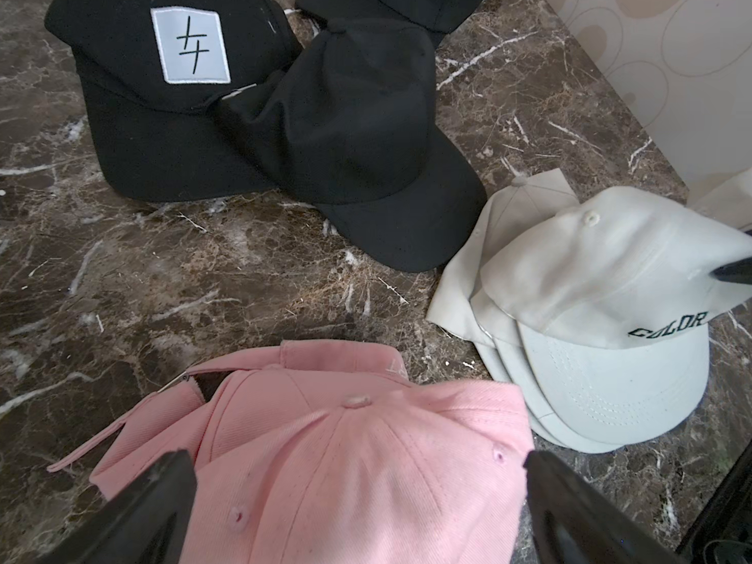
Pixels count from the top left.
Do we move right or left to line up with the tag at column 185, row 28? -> Left.
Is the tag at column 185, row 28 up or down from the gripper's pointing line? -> Up.
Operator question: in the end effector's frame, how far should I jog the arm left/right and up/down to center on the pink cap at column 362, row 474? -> Right by 0.2 cm; down by 3.8 cm.
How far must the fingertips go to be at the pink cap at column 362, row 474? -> About 4.4 cm.
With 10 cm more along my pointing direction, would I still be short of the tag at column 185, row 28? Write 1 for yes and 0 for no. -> 1
